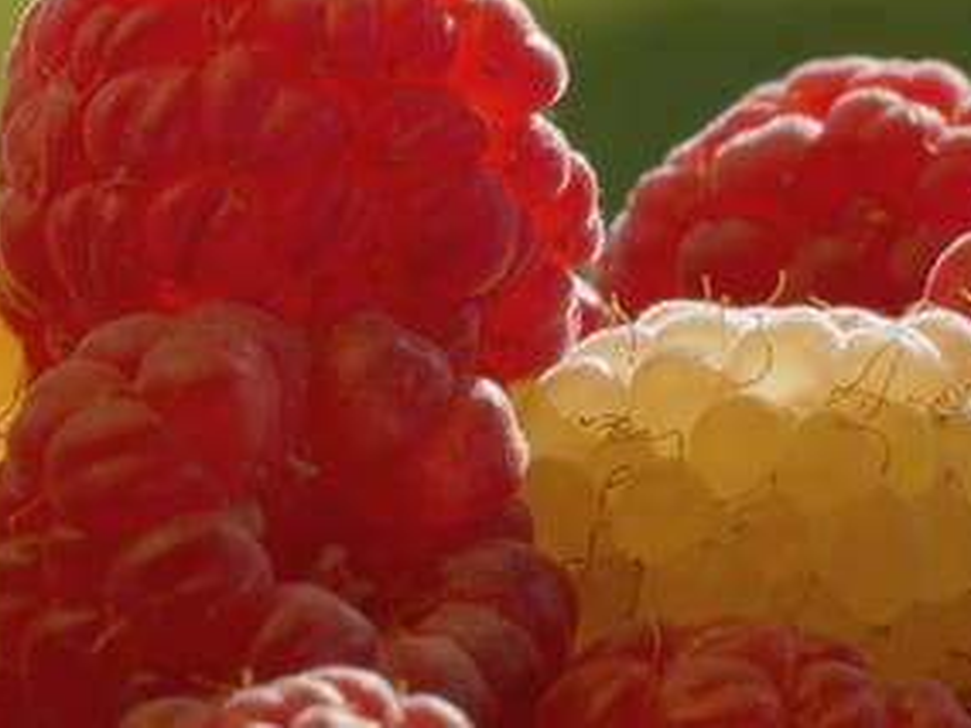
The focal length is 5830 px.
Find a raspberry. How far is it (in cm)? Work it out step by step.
Pixel: (288, 131)
Opposite edges: (8, 83), (596, 186)
Span in pixels = sqrt((596 - 8)^2 + (186 - 83)^2) = 597 px
Actual span: about 2.0 cm
Depth = focal length * actual span / span in pixels = 5830 * 2.0 / 597 = 19.5 cm
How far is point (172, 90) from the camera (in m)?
0.19
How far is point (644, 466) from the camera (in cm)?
19.2
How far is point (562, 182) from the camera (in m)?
0.20
